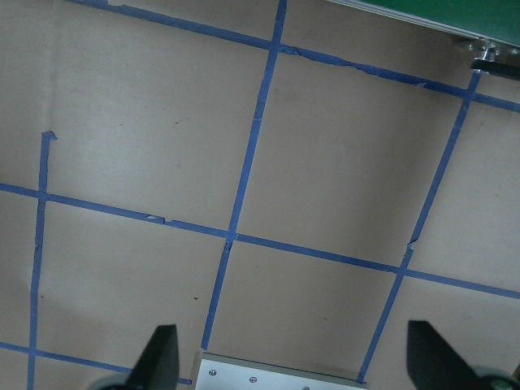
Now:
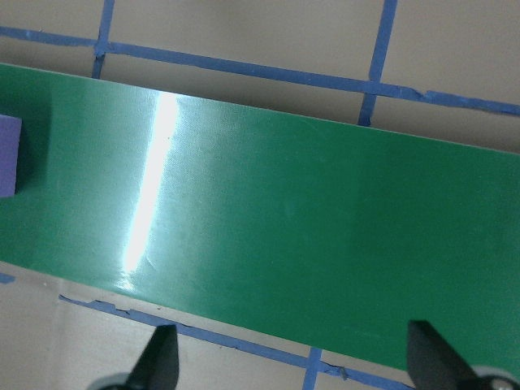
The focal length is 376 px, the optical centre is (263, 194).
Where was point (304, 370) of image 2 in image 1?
[268, 53]
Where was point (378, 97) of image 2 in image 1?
out of view
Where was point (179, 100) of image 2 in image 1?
out of view
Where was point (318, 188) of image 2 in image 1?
out of view
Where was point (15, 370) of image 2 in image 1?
[14, 73]
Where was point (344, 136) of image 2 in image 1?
out of view
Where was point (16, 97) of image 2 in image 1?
out of view
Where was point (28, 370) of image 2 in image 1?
[27, 71]
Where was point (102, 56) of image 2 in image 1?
out of view
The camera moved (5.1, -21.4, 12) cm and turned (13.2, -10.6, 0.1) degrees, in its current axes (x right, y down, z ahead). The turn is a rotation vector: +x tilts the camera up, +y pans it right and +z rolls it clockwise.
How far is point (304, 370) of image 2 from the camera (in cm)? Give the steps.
Match in image 1: (268, 53)
Lens distortion: small
Corrected for the turn = (268, 53) rotated by (-13.2, 10.6, -0.1) degrees = (336, 144)
Disparity in y = 144 - 370 = -226 px
Pixels from centre = 144 - 194 = -50 px
Depth = (focal length * move down - pixels from centre * move ahead) / disparity = (376 * (-21.4) - (-50) * 12) / (-226) = (-8046.4 - (-600)) / (-226) = -7446.4 / (-226) = 32.9 cm
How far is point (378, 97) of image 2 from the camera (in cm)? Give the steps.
Match in image 1: out of view, so can't triangulate
Depth ~ 30.3 cm
